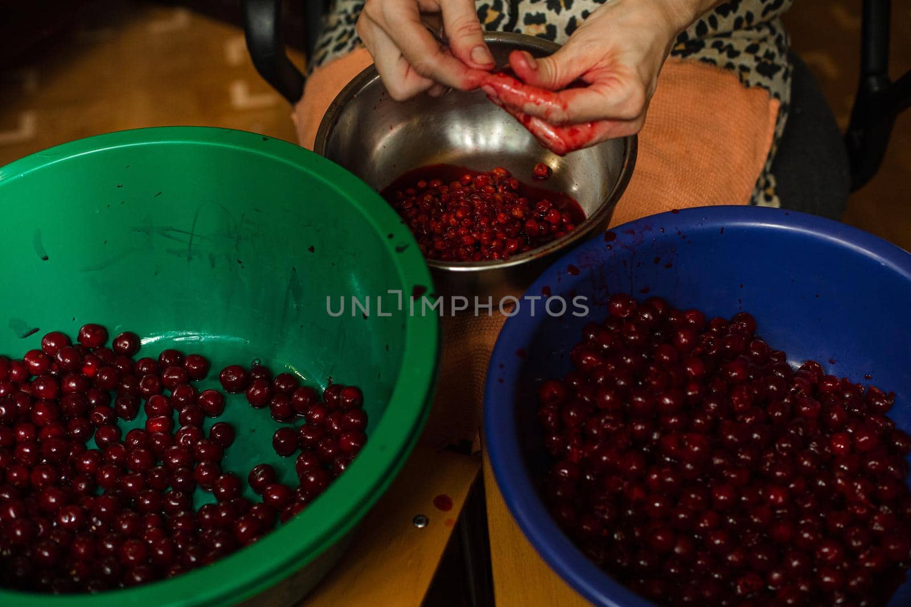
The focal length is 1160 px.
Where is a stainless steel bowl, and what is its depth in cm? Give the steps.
Pixel: (475, 147)
Opposite edges: (330, 106), (611, 213)
Size in pixels = sqrt((611 - 330)^2 + (213 - 106)^2) = 301 px
Actual size ≈ 20.5 cm
Depth = focal length * actual size / size in pixels = 1160 * 20.5 / 301 = 79.0 cm
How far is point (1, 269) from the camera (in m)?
0.71
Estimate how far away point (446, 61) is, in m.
0.67
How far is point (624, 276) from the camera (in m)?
0.68
